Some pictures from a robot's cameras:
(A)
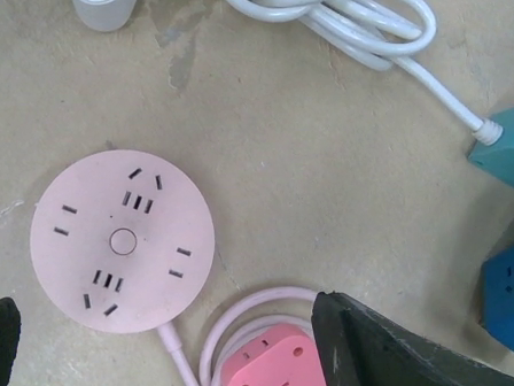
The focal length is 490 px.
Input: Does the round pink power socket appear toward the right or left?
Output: Left.
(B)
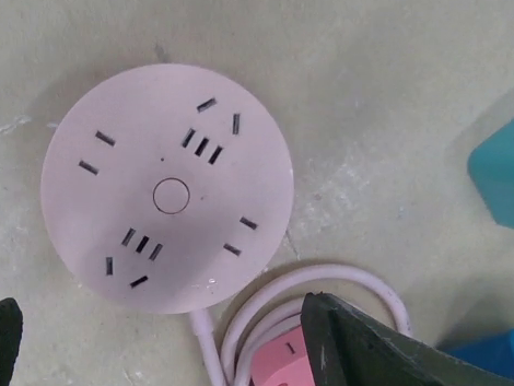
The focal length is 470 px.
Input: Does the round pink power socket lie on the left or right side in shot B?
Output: Left.
